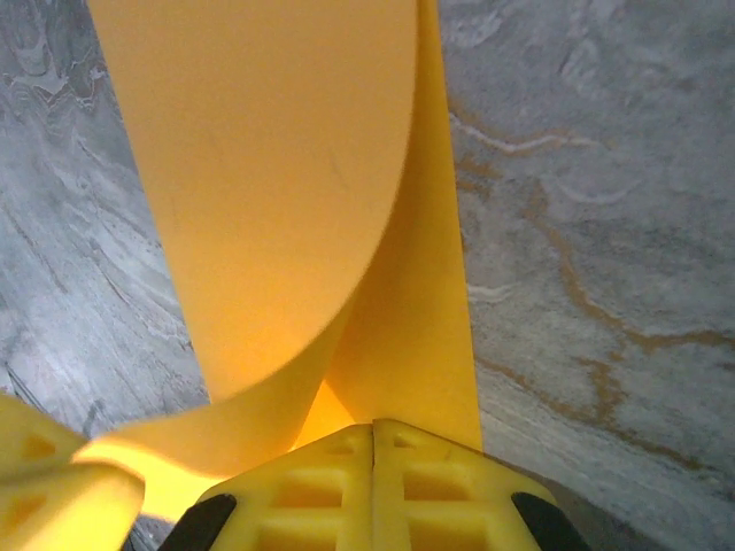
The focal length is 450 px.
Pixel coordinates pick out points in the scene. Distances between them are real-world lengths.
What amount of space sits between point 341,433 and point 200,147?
0.075 m

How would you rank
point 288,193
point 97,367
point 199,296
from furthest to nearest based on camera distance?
point 97,367 → point 199,296 → point 288,193

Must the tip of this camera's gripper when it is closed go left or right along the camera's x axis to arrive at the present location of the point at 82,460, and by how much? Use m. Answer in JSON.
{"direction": "left", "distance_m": 0.054}

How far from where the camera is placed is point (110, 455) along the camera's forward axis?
0.276 ft

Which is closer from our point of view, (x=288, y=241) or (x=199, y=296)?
(x=288, y=241)

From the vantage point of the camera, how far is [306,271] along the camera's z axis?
0.094 m

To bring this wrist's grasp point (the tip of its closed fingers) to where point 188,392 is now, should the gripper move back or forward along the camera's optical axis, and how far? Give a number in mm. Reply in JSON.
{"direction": "forward", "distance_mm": 71}

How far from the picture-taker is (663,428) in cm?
5.6

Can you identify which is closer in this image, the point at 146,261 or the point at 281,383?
the point at 281,383

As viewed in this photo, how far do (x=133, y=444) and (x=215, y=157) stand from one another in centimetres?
6.5

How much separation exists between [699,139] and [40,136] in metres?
0.242

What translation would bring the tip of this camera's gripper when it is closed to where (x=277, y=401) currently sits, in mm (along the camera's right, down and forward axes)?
(-24, -4, 20)

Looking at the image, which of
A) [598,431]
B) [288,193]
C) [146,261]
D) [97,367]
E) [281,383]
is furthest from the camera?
[97,367]

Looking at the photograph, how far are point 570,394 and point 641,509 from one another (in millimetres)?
18

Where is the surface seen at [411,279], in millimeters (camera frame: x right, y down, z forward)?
(7, 1, 76)

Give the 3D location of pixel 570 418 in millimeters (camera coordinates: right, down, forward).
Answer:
(29, 20, 64)

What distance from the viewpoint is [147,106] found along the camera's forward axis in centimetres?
12.2

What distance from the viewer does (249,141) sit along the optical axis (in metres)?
0.095

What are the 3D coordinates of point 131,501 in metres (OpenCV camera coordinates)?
(-0.047, 0.044, 0.087)

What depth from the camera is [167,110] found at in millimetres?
115

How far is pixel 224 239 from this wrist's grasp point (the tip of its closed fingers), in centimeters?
6.2

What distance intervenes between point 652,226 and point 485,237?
0.021 metres

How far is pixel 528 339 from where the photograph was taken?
65 mm

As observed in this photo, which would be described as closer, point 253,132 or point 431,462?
point 431,462

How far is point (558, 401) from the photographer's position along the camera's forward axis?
6.4 centimetres

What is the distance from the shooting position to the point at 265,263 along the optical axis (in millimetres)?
104
